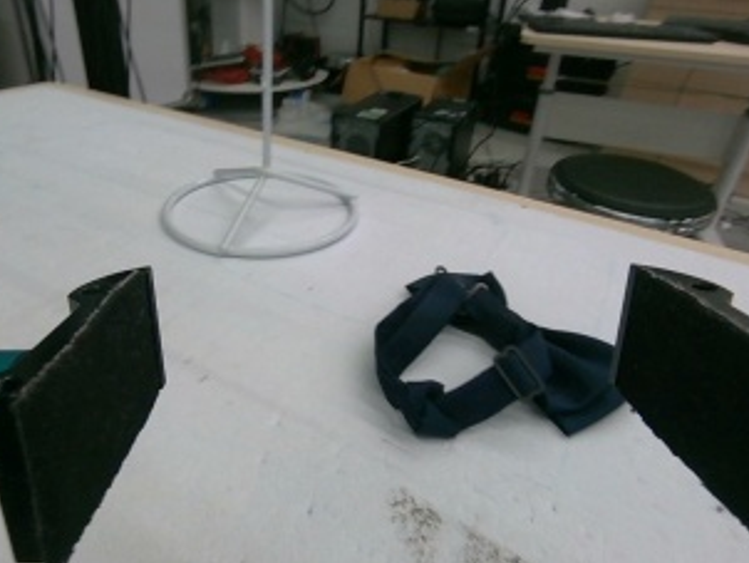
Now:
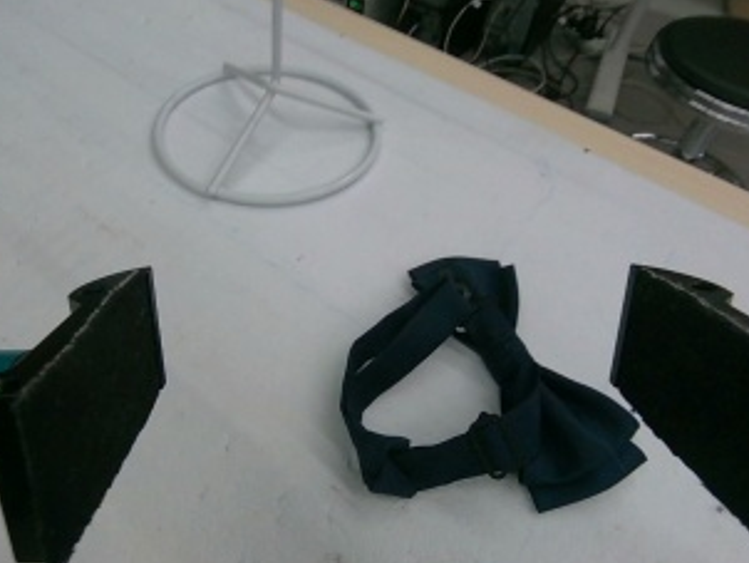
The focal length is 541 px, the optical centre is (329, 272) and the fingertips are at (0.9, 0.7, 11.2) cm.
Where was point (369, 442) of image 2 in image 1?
[409, 389]
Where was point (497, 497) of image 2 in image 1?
[529, 431]
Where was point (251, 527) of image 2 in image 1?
[316, 477]
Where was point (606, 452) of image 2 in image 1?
[609, 377]
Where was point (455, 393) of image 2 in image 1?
[468, 364]
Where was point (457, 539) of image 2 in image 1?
[505, 465]
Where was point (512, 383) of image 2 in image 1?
[515, 339]
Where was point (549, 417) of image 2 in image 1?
[555, 360]
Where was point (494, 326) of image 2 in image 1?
[490, 304]
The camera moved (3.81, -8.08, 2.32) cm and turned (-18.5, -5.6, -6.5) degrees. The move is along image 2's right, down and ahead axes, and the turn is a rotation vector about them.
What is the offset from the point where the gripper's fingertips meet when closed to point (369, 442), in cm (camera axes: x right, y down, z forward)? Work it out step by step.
Match in image 1: (409, 389)
Lens distortion: small
Without the rotation = (409, 389) rotated by (18.5, 5.6, 6.5) degrees = (458, 224)
Parallax in y = 224 - 442 = -218 px
Pixels from centre = 224 - 272 = -48 px
Depth = (focal length * move down - pixels from centre * move ahead) / parallax = (541 * (-8.08) - (-48) * 2.32) / (-218) = (-4371.28 - (-111.36)) / (-218) = -4259.92 / (-218) = 19.5 cm
Right of the camera = (x - centre x) * depth / focal length = (369 - 329) * 19.5 / 541 = 1.4 cm
Down from the camera = (y - centre y) * depth / focal length = (442 - 272) * 19.5 / 541 = 6.1 cm
Offset = (right, down, depth) - fingertips = (1.4, 6.1, 19.5) - (0.9, 0.7, 11.2) = (0.5, 5.4, 8.3) cm
Between the fingers? no
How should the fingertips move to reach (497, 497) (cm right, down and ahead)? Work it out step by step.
Match in image 1: (529, 431)
Lens distortion: small
Without the rotation = (529, 431) rotated by (18.5, 5.6, 6.5) degrees = (571, 279)
Parallax in y = 279 - 497 = -218 px
Pixels from centre = 279 - 272 = 7 px
Depth = (focal length * move down - pixels from centre * move ahead) / parallax = (541 * (-8.08) - 7 * 2.32) / (-218) = (-4371.28 - 16.24) / (-218) = -4387.52 / (-218) = 20.1 cm
Right of the camera = (x - centre x) * depth / focal length = (497 - 329) * 20.1 / 541 = 6.2 cm
Down from the camera = (y - centre y) * depth / focal length = (497 - 272) * 20.1 / 541 = 8.4 cm
Offset = (right, down, depth) - fingertips = (6.2, 8.4, 20.1) - (0.9, 0.7, 11.2) = (5.3, 7.7, 8.9) cm
Between the fingers? no
